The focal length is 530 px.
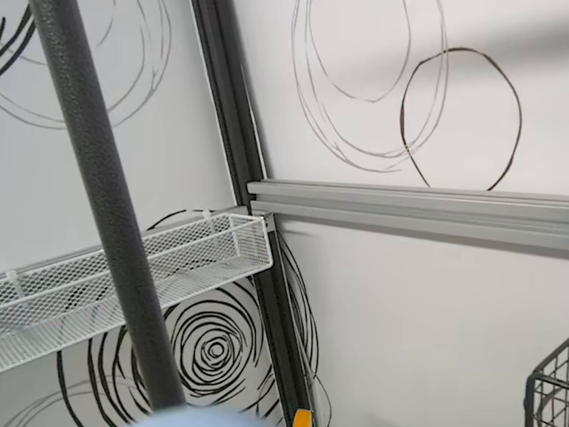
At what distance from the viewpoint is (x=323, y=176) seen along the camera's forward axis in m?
0.604

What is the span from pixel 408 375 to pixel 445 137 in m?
0.251

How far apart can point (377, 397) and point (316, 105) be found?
1.050ft

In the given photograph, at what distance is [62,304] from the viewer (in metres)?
0.543

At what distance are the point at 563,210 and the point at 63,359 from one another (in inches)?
19.97

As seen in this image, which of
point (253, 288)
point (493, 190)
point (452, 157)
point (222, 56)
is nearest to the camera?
point (493, 190)

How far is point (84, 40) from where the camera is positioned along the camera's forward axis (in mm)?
233

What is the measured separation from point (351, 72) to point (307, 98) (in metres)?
0.077

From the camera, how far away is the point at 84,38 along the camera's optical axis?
23.3cm

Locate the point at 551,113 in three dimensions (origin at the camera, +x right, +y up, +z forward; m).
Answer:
(0.192, 0.066, 0.370)

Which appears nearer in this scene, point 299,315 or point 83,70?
point 83,70

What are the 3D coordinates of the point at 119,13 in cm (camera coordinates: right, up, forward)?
(-16.0, 18.2, 61.6)

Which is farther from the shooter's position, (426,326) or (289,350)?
(289,350)

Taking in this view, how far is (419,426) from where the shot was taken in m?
0.563

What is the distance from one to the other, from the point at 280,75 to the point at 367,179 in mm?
151

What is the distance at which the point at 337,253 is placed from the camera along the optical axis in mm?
616

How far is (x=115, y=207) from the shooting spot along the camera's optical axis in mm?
239

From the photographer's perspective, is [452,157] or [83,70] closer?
[83,70]

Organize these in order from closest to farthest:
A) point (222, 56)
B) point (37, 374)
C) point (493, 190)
point (493, 190), point (37, 374), point (222, 56)

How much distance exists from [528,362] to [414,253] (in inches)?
5.78

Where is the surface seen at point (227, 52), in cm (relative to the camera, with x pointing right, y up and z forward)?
(-5.7, 16.3, 65.6)

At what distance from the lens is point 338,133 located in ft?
1.855

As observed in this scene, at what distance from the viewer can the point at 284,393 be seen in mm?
729
